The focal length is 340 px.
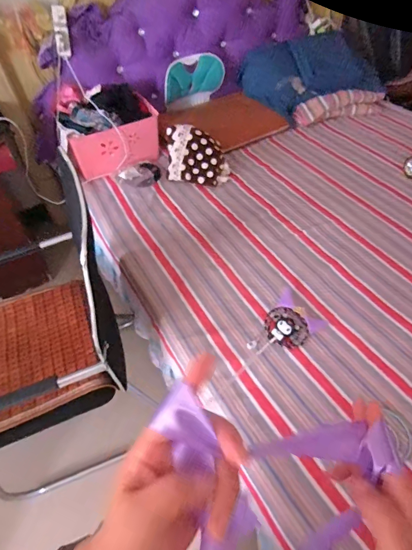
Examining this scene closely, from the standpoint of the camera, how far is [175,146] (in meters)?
1.462

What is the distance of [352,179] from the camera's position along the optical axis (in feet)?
5.094

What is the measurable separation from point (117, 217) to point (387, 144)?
4.509 ft

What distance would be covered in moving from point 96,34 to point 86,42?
6.3cm

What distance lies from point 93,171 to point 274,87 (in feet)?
3.366

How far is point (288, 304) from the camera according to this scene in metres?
1.008

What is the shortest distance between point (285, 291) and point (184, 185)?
70.3cm

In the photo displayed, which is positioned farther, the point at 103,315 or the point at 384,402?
the point at 103,315

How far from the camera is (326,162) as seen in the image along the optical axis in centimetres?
161.2

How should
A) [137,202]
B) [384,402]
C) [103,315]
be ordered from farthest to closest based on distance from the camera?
[137,202] > [103,315] > [384,402]

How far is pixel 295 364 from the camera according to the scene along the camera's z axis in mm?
917

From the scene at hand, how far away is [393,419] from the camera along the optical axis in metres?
0.828

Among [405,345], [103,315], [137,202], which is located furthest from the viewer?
[137,202]

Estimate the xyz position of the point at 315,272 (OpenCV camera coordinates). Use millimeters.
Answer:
(368, -9, 1144)

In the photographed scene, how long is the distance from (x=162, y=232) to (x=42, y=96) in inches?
34.58

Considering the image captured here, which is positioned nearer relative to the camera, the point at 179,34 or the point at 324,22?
the point at 179,34

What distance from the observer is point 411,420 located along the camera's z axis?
82.3cm

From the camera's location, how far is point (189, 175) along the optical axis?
57.97 inches

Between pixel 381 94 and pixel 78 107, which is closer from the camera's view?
pixel 78 107

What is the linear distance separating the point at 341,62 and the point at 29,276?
6.310 feet

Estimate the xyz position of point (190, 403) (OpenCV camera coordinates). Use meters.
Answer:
(-0.011, 0.087, 0.232)

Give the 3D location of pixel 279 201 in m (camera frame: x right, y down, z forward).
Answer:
(0.295, -0.295, 1.373)

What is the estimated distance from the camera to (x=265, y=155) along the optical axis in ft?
5.235
